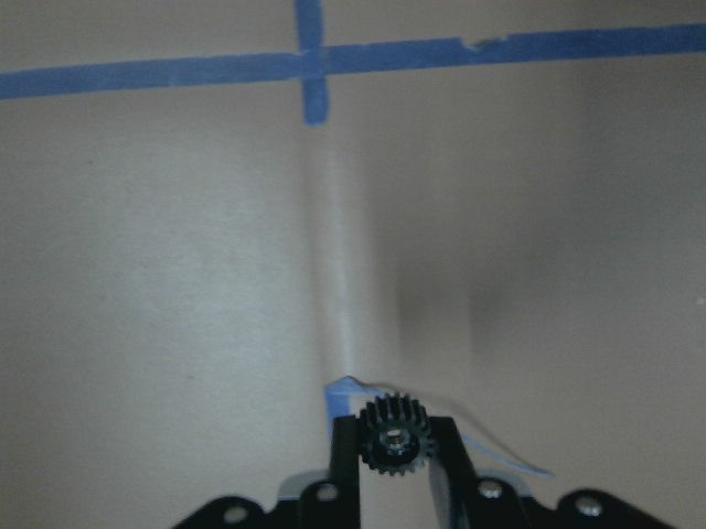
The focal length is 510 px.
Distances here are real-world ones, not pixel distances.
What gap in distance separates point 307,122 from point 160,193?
0.206 ft

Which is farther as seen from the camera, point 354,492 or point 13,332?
point 13,332

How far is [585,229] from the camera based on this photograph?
0.20m

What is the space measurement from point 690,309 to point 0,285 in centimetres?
27.6

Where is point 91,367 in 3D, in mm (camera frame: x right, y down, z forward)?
(-109, 43, 211)

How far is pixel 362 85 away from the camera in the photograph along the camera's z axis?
0.19m

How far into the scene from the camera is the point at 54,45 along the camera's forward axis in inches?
7.39

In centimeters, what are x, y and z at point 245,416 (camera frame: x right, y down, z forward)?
(-4.6, 6.3, 21.4)

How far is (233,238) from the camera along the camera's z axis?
0.20 meters

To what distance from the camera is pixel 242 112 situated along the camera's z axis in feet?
0.63

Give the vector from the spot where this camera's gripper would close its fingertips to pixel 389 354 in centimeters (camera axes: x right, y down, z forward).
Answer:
(0.2, -2.1, 4.8)

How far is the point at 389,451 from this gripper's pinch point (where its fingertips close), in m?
0.02

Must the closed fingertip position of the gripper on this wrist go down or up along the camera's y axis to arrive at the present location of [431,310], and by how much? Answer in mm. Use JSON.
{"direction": "up", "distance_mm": 39}

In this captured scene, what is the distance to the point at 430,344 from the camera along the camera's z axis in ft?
0.68

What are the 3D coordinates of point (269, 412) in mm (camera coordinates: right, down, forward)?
(-36, 62, 214)

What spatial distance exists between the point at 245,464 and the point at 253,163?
0.414 feet

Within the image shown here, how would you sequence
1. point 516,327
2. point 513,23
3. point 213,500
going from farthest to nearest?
point 516,327 → point 513,23 → point 213,500

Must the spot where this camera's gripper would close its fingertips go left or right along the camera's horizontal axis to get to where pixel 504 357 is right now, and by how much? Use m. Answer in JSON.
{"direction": "right", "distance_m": 0.049}

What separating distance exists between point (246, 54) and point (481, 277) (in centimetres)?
12.2

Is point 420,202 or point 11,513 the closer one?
point 420,202

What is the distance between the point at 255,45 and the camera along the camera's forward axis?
186 millimetres

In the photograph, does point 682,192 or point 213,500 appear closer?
point 213,500

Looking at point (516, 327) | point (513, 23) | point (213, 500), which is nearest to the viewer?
point (213, 500)

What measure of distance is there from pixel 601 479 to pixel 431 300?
0.356 ft

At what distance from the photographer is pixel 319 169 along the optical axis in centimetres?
19.5

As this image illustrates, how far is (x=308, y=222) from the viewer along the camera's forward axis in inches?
7.81

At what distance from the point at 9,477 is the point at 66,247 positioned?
0.11m
